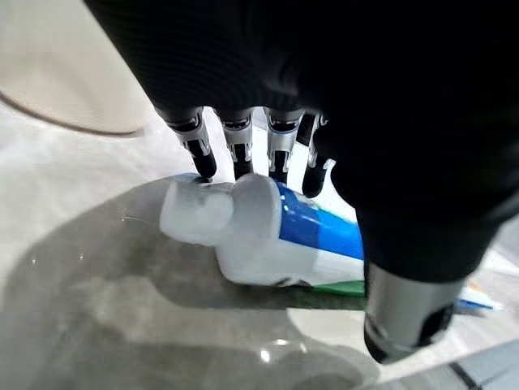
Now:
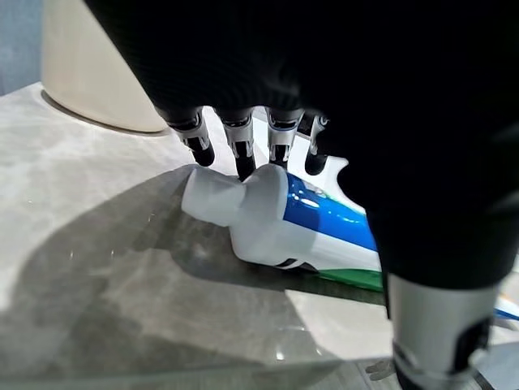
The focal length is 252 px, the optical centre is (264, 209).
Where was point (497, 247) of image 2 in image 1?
on the gripper
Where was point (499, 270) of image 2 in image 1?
on the gripper
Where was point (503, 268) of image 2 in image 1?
on the gripper
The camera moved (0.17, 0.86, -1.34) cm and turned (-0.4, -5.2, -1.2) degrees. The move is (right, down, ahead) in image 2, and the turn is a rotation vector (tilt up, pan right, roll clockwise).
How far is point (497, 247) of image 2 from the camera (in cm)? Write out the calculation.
In image 1: it moves with the camera, so can't triangulate
Depth ≈ 4.9 cm
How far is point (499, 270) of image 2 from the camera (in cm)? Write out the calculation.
In image 1: it moves with the camera, so can't triangulate
Depth ≈ 5.1 cm
